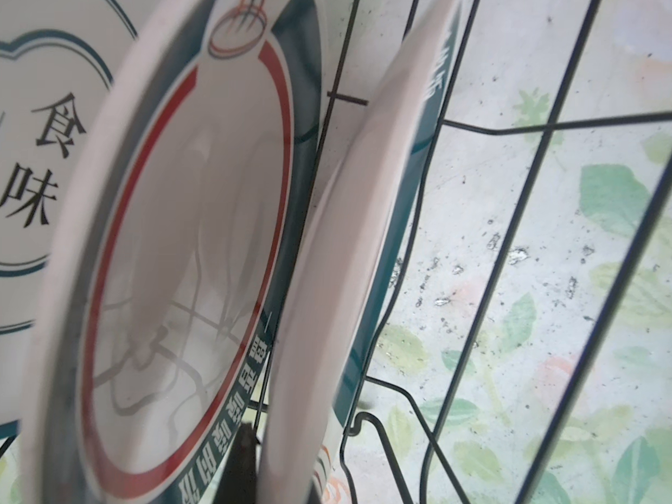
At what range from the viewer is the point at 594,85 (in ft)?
0.708

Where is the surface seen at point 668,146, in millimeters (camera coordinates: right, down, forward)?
(170, -53, 228)

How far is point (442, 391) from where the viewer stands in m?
0.251

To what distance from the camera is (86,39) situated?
103 mm

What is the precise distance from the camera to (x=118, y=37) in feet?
0.371

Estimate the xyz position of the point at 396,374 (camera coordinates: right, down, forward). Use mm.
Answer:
(35, 72, 245)

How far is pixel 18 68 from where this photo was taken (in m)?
0.089

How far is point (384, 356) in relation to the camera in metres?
0.242

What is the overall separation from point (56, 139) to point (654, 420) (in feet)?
1.148

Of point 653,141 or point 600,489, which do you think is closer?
point 653,141

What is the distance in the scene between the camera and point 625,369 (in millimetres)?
258

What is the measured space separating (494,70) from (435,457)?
222mm

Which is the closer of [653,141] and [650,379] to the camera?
[653,141]

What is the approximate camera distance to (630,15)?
0.688 ft

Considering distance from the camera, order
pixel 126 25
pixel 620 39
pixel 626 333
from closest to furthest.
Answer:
pixel 126 25
pixel 620 39
pixel 626 333

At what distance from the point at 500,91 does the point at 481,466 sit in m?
0.218

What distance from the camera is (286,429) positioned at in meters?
0.068

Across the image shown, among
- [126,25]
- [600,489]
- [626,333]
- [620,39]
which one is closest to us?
[126,25]

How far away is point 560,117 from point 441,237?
0.083 m

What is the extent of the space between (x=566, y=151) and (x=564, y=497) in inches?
8.20

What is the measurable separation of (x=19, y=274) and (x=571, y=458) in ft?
1.053

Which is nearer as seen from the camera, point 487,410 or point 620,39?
point 620,39

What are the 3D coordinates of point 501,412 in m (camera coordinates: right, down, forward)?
(0.100, 0.094, 0.258)
